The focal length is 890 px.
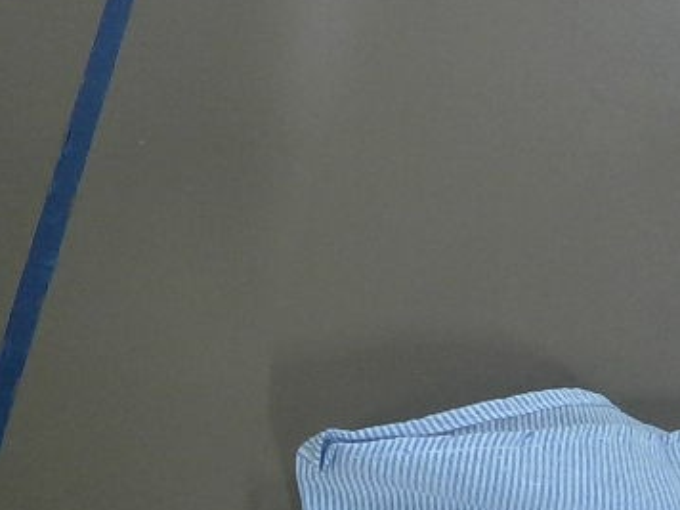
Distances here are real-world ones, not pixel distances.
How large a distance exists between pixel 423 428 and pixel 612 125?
0.15 metres

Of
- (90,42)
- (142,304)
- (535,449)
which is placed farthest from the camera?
(90,42)

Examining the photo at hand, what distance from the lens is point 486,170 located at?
35.9 centimetres

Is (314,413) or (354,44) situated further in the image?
(354,44)

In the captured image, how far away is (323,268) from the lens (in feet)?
1.13

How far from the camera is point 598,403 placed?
333 millimetres

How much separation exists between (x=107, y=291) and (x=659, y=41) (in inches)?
9.92

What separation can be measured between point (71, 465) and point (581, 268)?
0.21 meters

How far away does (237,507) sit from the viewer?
323 mm

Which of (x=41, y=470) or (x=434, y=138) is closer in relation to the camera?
(x=41, y=470)

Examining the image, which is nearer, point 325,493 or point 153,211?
point 325,493

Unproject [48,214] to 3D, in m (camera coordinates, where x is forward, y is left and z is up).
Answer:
(0.343, 0.107, 0.015)

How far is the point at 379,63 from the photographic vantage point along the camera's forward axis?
367mm

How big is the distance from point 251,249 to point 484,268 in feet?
0.30

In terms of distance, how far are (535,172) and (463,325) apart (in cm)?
7.1

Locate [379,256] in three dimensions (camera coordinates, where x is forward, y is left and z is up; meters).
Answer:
(0.348, -0.015, -0.001)

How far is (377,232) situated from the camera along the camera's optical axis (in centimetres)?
35.0

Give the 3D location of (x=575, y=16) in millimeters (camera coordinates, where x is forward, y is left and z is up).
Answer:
(379, -102, 103)

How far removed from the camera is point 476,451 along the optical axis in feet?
1.02

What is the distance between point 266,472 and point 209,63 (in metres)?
0.16

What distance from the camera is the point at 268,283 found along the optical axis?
0.34m

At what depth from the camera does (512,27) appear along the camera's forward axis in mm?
376

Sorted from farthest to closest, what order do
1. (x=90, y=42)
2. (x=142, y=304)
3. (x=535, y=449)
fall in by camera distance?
(x=90, y=42), (x=142, y=304), (x=535, y=449)
